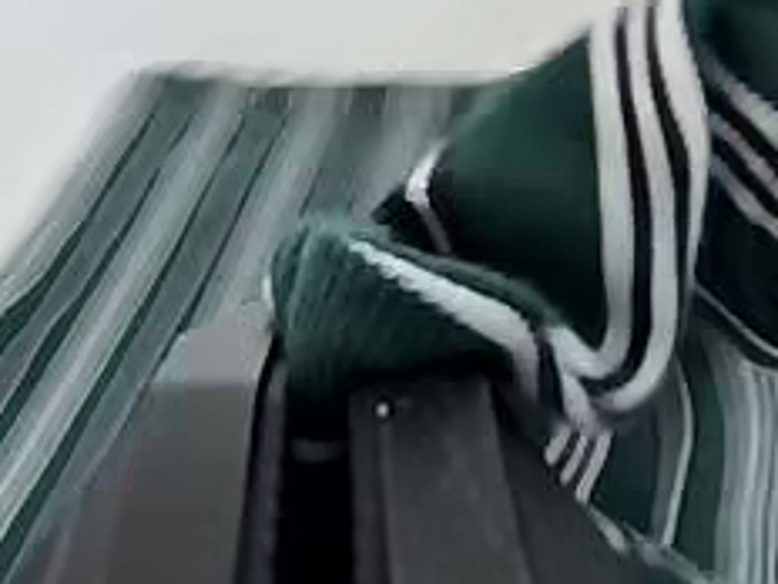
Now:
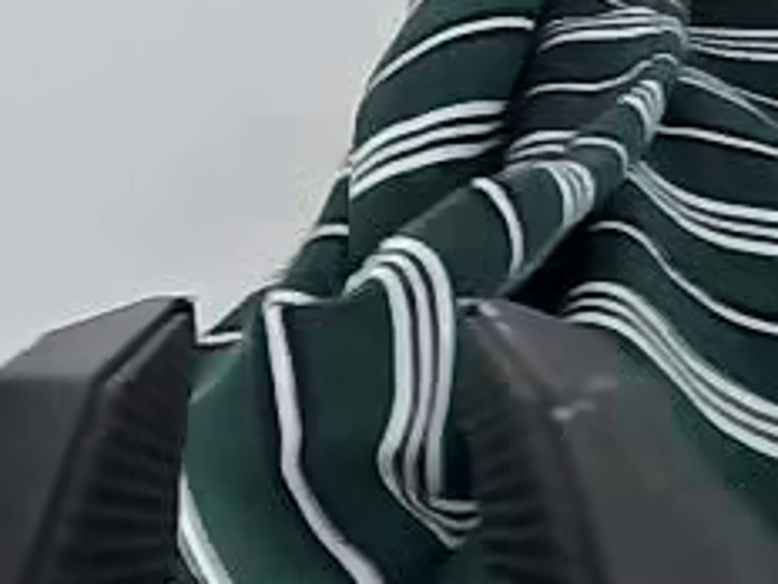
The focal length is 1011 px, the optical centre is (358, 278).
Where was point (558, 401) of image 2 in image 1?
on the gripper
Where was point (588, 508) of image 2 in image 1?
on the gripper
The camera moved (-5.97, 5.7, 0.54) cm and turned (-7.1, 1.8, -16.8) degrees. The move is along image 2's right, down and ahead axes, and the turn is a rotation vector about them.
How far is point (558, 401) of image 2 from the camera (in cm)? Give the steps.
Same point in image 1: it moves with the camera, so can't triangulate
Depth by eye ~ 7.6 cm
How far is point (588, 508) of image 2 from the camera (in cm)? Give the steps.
Same point in image 1: it moves with the camera, so can't triangulate
Depth by eye ~ 6.7 cm
